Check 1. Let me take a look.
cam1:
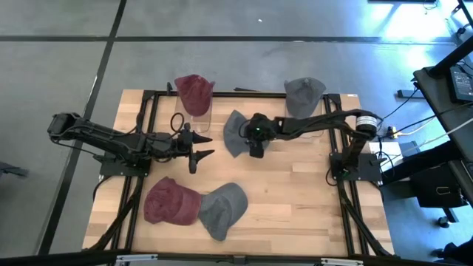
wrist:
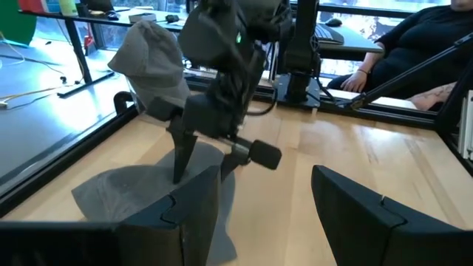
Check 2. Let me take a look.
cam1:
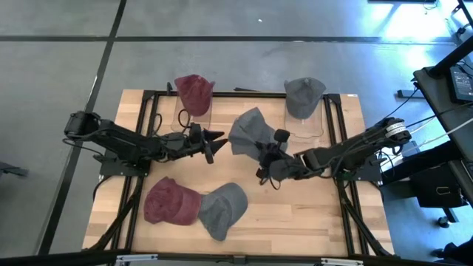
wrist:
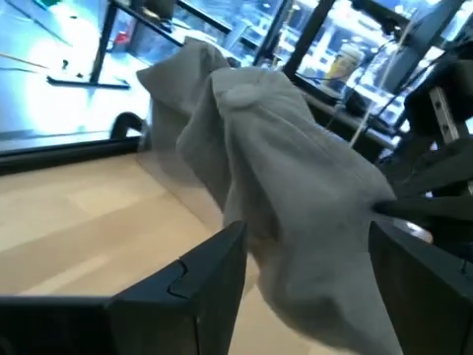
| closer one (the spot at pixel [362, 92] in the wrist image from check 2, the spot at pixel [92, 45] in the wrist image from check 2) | the spot at pixel [362, 92] in the wrist image from check 2 |
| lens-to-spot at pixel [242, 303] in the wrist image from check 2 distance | 37 cm |
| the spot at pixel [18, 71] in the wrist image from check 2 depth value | 245 cm |
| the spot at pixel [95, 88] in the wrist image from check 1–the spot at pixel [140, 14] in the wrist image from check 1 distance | 117 cm |
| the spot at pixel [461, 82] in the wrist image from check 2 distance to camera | 22 cm |
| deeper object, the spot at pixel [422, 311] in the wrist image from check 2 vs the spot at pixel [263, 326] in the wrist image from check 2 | the spot at pixel [263, 326] in the wrist image from check 2 |
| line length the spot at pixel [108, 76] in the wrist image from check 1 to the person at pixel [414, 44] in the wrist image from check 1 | 306 cm |
